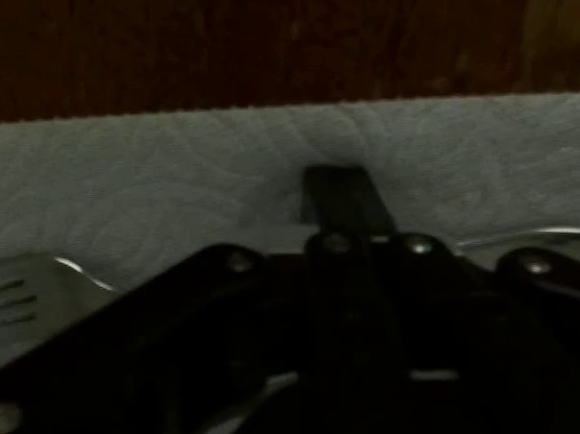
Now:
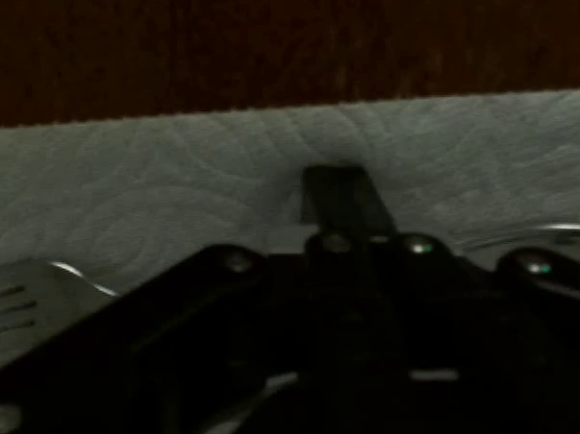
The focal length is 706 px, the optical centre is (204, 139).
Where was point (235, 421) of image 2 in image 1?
on the gripper
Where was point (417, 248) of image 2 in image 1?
on the gripper
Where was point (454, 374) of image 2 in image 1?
on the gripper
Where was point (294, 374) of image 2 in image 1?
on the gripper
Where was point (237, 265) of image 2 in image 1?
on the gripper
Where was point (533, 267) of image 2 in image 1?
on the gripper
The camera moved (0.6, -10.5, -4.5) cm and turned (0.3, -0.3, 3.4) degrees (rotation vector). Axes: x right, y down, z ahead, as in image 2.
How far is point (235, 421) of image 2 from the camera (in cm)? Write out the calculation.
Match in image 1: it moves with the camera, so can't triangulate
Depth by eye: about 11.9 cm
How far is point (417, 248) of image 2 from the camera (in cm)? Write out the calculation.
Match in image 1: it moves with the camera, so can't triangulate
Depth by eye: about 12.6 cm
